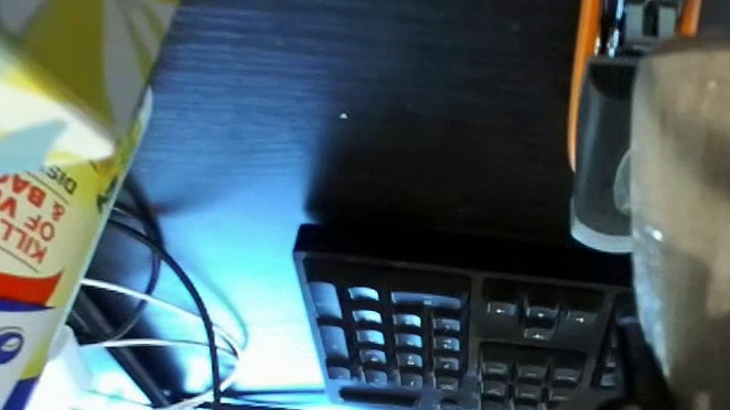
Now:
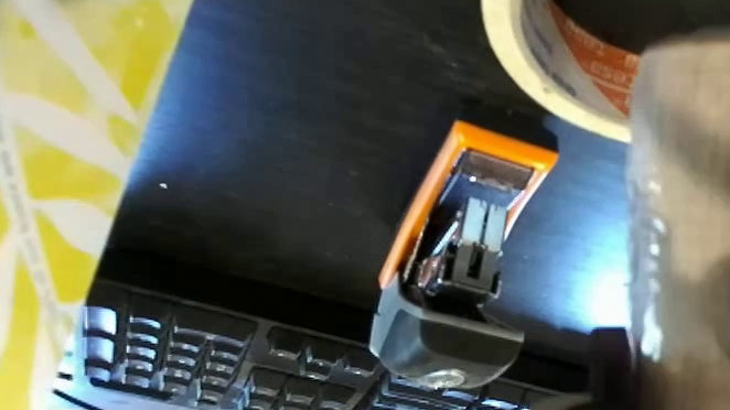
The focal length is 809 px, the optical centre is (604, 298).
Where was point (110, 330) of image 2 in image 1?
[338, 313]
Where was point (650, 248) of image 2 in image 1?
moved
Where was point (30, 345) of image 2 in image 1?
[96, 15]
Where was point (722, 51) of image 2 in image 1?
moved
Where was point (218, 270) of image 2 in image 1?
[424, 230]
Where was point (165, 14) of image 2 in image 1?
out of view
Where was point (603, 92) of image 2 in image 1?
out of view
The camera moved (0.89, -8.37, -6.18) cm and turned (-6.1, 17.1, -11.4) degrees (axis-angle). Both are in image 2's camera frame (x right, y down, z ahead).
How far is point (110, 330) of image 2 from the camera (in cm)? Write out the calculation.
Same point in image 1: (338, 313)
Lens distortion: small
With the camera's turn undone = (338, 313) rotated by (6.1, -17.1, 11.4) degrees = (41, 133)
Parallax in y = 133 − 330 = -197 px
Pixels from centre = 133 − 298 = -165 px
Depth = (focal length × move down − pixels from centre × move ahead) / parallax = (809 × (-8.37) − (-165) × (-6.18)) / (-197) = (-6771.33 − 1019.7) / (-197) = -7791.03 / (-197) = 39.5 cm
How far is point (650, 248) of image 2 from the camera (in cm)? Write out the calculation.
Same point in image 1: it moved, so can't triangulate
Depth ≈ 14.7 cm
